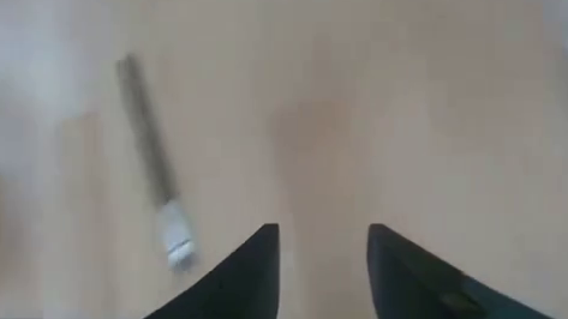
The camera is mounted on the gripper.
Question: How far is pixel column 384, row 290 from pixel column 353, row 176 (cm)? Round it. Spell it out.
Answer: eleven centimetres

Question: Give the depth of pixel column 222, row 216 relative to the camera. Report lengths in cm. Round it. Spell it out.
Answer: twenty-one centimetres

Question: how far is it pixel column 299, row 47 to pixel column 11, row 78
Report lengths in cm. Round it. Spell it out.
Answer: twenty-one centimetres

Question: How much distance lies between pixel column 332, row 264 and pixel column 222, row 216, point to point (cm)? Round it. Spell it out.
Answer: six centimetres

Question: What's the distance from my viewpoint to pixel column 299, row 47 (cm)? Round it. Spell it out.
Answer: twenty-three centimetres

